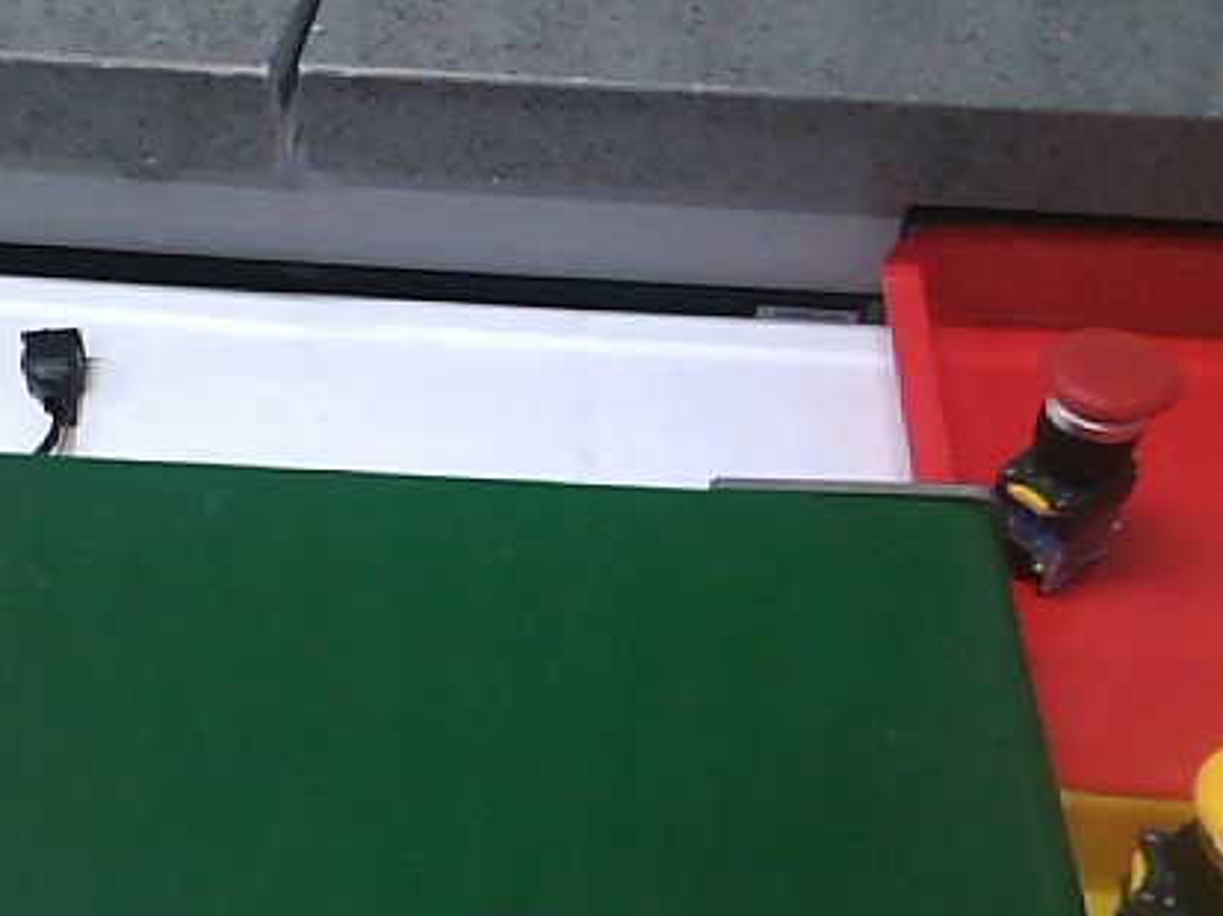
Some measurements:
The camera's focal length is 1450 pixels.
Q1. How far away does the red-capped button sit from the point where this was shot?
A1. It's roughly 0.414 metres from the lens.

Q2. the red-capped button how wide
A2. About 0.036 metres across.

